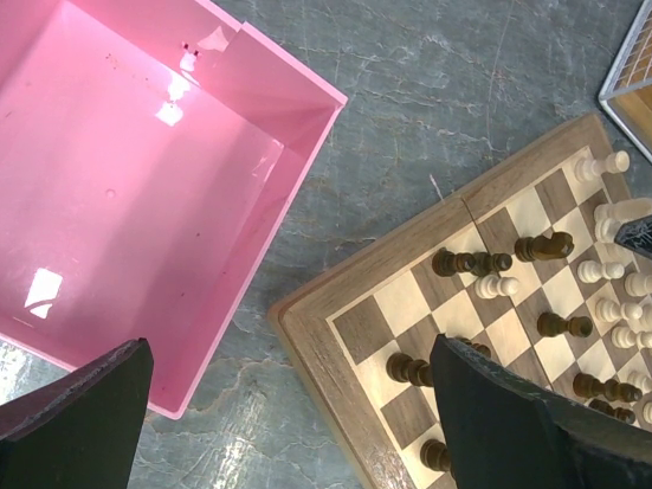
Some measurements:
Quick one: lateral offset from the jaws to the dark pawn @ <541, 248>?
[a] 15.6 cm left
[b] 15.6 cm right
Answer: b
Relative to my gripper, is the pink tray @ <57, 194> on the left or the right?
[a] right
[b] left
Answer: b
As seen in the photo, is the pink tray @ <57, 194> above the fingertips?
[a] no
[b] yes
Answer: b
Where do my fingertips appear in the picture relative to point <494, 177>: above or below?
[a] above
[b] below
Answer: b
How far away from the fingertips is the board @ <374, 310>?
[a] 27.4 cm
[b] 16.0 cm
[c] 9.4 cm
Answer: b
